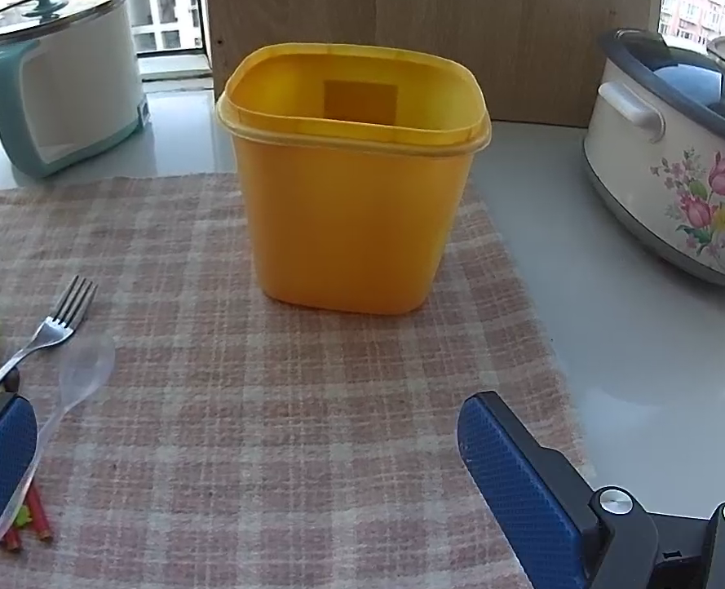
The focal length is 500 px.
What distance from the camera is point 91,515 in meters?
0.216

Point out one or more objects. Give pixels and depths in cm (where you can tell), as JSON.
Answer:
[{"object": "yellow container", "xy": [352, 197], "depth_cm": 25.3}, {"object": "clear plastic spoon", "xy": [87, 373]}]

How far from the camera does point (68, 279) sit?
1.057 feet

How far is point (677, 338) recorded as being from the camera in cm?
35.1

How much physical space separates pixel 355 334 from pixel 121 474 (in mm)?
165

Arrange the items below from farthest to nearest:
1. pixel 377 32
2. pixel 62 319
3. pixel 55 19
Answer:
pixel 377 32 > pixel 55 19 > pixel 62 319

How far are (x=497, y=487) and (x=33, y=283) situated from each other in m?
0.351

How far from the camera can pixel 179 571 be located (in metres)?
0.207

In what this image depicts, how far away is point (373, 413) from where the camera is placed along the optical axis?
11.20 inches

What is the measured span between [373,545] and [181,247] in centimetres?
25.2

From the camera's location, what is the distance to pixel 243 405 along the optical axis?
278mm

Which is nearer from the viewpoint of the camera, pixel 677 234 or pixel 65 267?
pixel 65 267

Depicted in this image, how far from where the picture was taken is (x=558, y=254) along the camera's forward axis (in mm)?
400

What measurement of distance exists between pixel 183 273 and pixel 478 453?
0.283 metres

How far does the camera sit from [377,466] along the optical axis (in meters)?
0.261

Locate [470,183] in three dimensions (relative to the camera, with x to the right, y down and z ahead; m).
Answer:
(0.100, -0.097, 0.444)

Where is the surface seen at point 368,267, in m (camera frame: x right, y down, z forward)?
(0.003, -0.016, 0.295)

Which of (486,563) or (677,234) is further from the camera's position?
(677,234)
